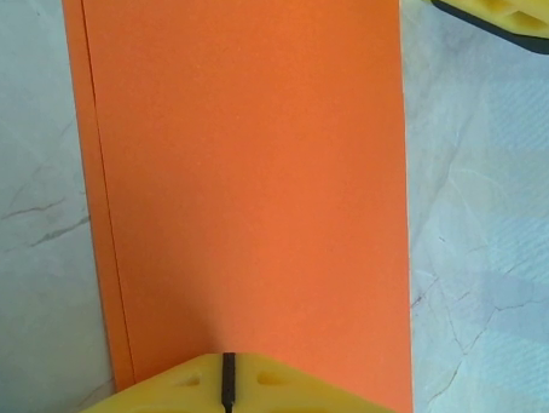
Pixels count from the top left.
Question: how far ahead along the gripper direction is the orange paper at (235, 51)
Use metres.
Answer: That'd be 0.025 m.

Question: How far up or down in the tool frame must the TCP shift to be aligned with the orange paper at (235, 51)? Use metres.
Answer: It's 0.058 m up.

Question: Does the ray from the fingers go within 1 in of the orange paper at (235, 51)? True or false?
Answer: False.

